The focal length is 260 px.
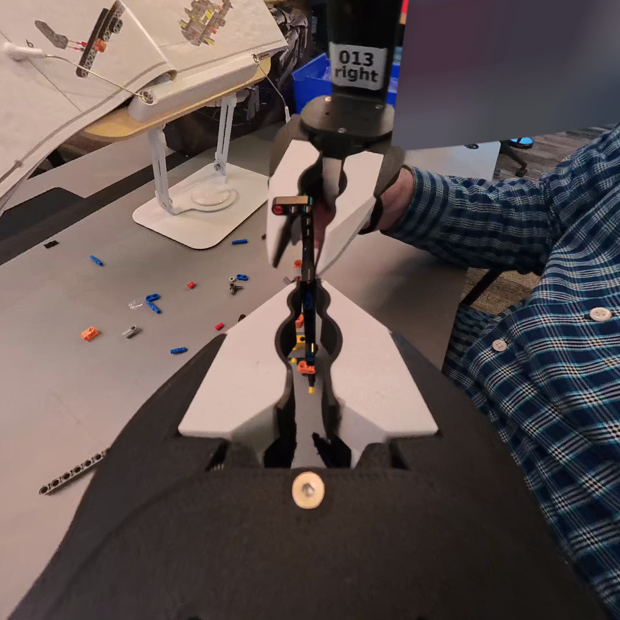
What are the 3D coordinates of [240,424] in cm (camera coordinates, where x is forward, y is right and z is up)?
(6.4, -1.7, -2.8)

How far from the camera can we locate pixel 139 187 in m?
0.479

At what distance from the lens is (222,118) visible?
0.420 meters

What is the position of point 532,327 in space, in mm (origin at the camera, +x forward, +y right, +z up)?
(203, 173, -13)

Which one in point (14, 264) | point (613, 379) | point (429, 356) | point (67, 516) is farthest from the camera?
point (14, 264)

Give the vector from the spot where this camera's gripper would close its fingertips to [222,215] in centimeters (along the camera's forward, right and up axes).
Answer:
(28.5, -14.8, 14.3)

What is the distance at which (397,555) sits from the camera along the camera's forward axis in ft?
0.136

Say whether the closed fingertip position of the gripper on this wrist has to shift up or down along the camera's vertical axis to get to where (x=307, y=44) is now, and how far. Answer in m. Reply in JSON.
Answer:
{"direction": "up", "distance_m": 0.600}

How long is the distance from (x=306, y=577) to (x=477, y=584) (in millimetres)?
25

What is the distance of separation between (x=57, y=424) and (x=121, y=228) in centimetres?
29.5

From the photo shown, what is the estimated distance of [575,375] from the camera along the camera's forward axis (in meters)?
0.172

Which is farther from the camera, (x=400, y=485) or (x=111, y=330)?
(x=111, y=330)

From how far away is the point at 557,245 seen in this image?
0.894ft

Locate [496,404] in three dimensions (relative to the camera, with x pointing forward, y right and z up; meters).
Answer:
(0.226, 0.162, -0.082)

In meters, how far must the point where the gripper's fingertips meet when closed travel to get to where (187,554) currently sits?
0.124

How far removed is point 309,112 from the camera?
7.81 inches

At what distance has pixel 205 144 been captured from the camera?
56.2 centimetres

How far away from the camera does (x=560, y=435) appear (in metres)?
0.182

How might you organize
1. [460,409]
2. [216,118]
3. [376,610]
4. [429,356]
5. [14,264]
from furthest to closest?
1. [216,118]
2. [14,264]
3. [429,356]
4. [460,409]
5. [376,610]

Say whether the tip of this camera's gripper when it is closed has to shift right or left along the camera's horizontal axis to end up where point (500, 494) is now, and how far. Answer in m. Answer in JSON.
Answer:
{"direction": "right", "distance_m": 0.038}

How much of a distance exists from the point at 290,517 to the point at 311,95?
0.751m

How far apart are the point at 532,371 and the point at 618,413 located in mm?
49

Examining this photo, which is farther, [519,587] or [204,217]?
[204,217]

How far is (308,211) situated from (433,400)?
0.114m

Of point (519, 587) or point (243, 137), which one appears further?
point (243, 137)

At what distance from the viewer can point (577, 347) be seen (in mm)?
181

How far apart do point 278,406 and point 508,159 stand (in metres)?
2.914
